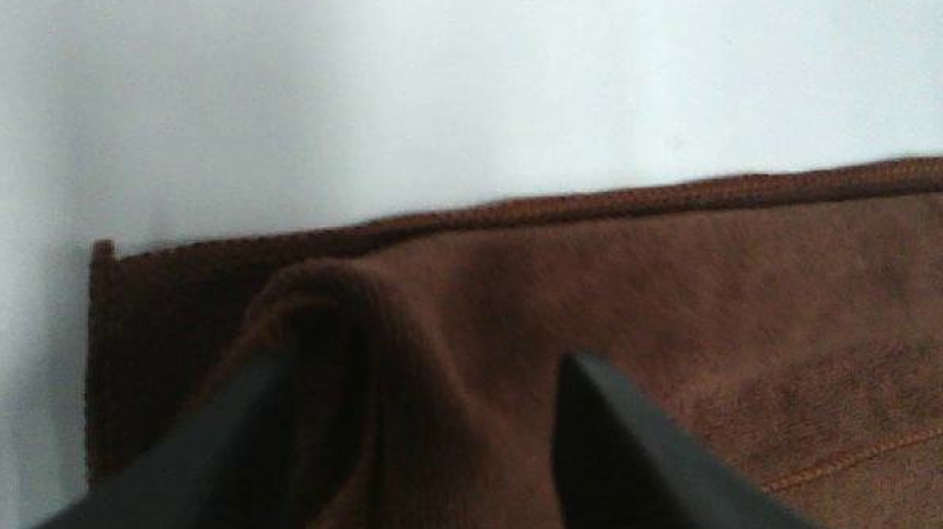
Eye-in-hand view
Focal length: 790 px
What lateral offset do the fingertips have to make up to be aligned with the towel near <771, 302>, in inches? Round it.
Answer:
3 in right.
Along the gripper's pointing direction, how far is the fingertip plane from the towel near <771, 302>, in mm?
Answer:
Around 75 mm.
